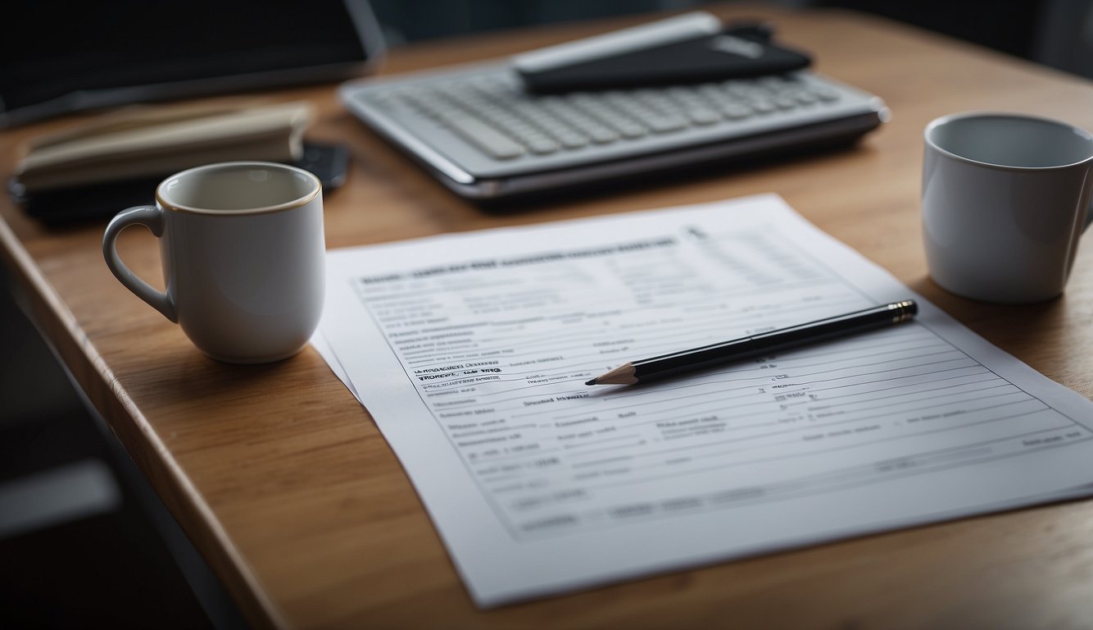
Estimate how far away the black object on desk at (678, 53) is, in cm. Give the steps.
Edge pixels: (522, 84), (804, 53)
Actual size parallel to the image plane: about 25.8 cm
Size in pixels = sqrt((804 - 522)^2 + (84 - 53)^2) = 284 px
Focal length: about 910 px
Distance from the camera = focal length * actual size / size in pixels = 910 * 25.8 / 284 = 82.7 cm
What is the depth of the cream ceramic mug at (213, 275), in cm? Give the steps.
Edge pixels: (102, 254), (325, 254)
Actual size parallel to the image plane: about 11.1 cm
Size in pixels = 325 - 102 = 223 px
Distance from the camera = focal length * actual size / size in pixels = 910 * 11.1 / 223 = 45.3 cm
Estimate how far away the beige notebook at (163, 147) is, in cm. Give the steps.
Edge pixels: (16, 166), (306, 130)
Actual size parallel to the image plane: about 21.7 cm
Size in pixels = sqrt((306 - 16)^2 + (166 - 130)^2) = 292 px
Distance from the camera = focal length * actual size / size in pixels = 910 * 21.7 / 292 = 67.6 cm
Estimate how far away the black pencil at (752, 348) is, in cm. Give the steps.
Edge pixels: (584, 383), (918, 308)
Actual size parallel to the image plane: about 17.9 cm
Size in pixels = sqrt((918 - 584)^2 + (383 - 308)^2) = 342 px
Distance from the camera = focal length * actual size / size in pixels = 910 * 17.9 / 342 = 47.6 cm
